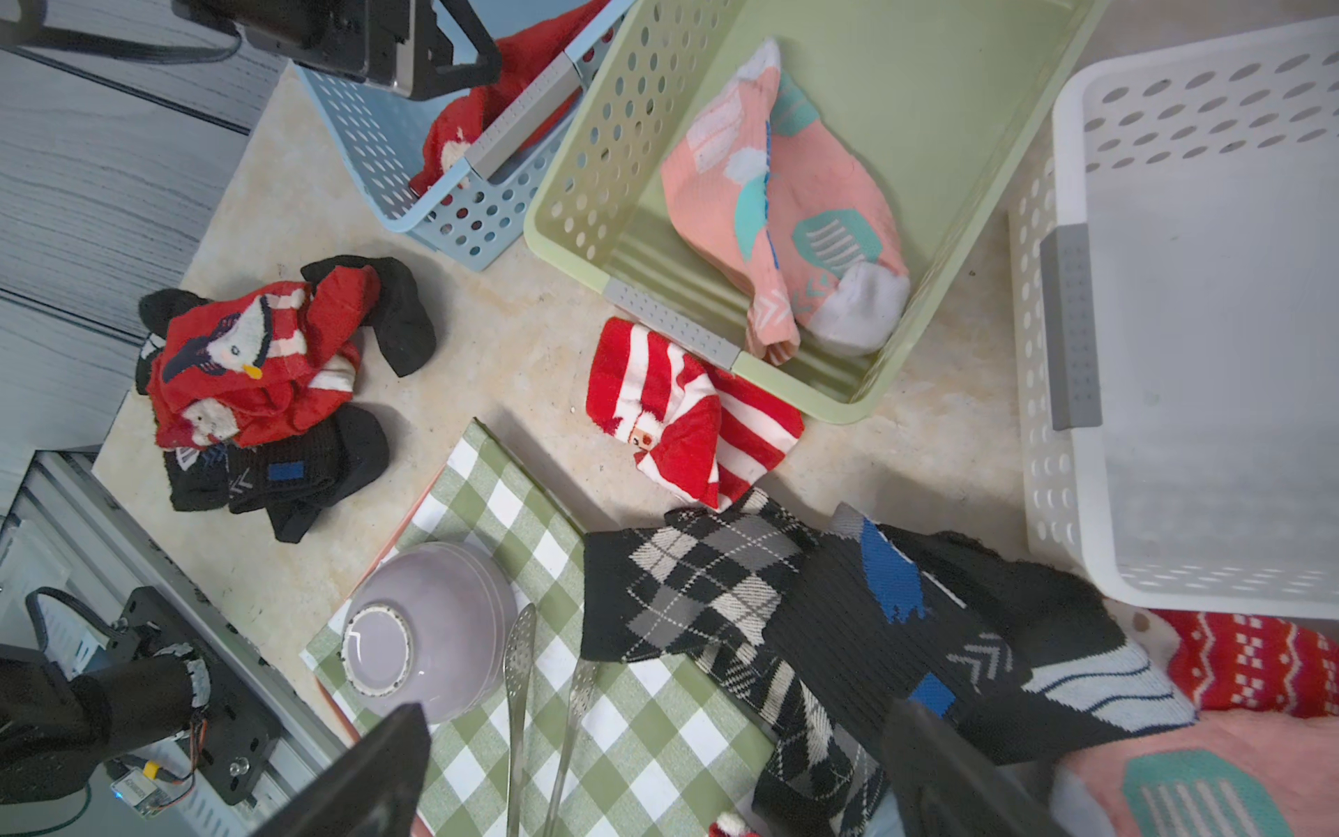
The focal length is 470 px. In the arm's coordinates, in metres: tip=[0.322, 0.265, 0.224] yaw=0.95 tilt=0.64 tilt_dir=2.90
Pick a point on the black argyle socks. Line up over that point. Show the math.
Black argyle socks: pixel (695, 580)
Where the gripper would land: (744, 584)
Gap right in the image ≈ -0.027 m
Gap up in the image ≈ 0.002 m
Image right, in the arm's axes = (cos(yaw), sin(yaw)) = (cos(0.95), sin(0.95)) = (0.582, 0.813)
Image up, in the arm's axes = (-sin(yaw), cos(yaw)) = (-0.813, 0.582)
Move = gap right × image right + gap up × image up = -0.027 × (0.582, 0.813) + 0.002 × (-0.813, 0.582) = (-0.017, -0.021) m
Target = tip + move = (0.322, 0.265) + (-0.017, -0.021) = (0.305, 0.244) m
Length of the move = √((-0.017)² + (-0.021)²) = 0.027 m
Lined up to begin with (within 0.02 m)? 0.027 ≥ 0.02, so no
